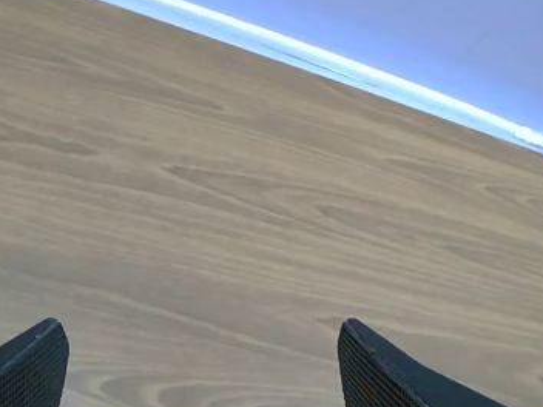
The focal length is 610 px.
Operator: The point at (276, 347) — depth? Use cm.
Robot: 40.5
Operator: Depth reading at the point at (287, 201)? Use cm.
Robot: 47.1
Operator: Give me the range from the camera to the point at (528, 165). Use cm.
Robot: 59.6
